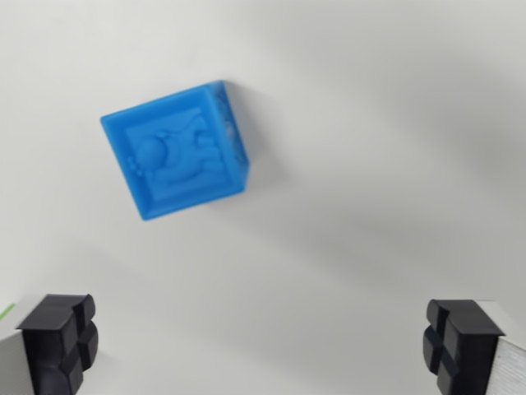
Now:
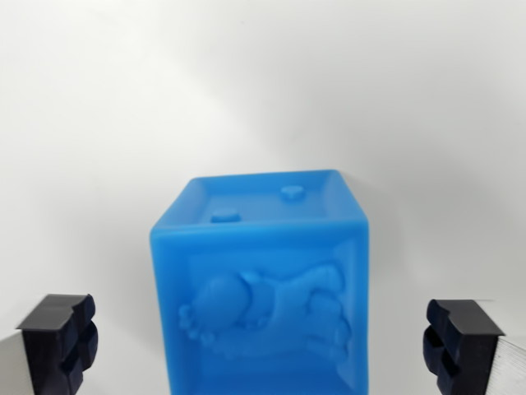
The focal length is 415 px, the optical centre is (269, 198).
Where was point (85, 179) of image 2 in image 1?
[74, 122]
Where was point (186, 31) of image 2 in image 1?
[110, 17]
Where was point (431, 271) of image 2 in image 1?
[300, 133]
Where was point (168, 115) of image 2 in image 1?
[112, 70]
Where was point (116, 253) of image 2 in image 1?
[104, 166]
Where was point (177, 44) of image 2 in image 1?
[106, 25]
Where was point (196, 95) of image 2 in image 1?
[126, 54]
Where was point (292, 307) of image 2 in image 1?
[188, 146]
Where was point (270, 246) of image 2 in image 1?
[166, 113]
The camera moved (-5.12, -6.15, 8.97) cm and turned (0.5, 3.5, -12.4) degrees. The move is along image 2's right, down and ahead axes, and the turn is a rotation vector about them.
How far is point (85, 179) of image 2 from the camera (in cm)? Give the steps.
Same point in image 1: (74, 122)
Lens distortion: small
Without the rotation = (74, 122) rotated by (-0.5, -3.5, 12.4) degrees = (64, 80)
Disparity in y = 80 − 179 = -99 px
Pixels from centre = 80 − 198 = -118 px
Depth = (focal length × move down − pixels from centre × move ahead) / disparity = (415 × (-6.15) − (-118) × 8.97) / (-99) = (-2552.25 − (-1058.46)) / (-99) = -1493.79 / (-99) = 15.1 cm
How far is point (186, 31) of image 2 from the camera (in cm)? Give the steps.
Same point in image 1: (110, 17)
Lens distortion: small
Without the rotation = (110, 17) rotated by (-0.5, -3.5, 12.4) degrees = (125, -16)
Disparity in x = 125 − 186 = -61 px
Pixels from centre = 125 − 269 = -144 px
Depth = (focal length × move right − pixels from centre × move ahead) / disparity = (415 × (-5.12) − (-144) × 8.97) / (-61) = (-2124.8 − (-1291.68)) / (-61) = -833.12 / (-61) = 13.7 cm
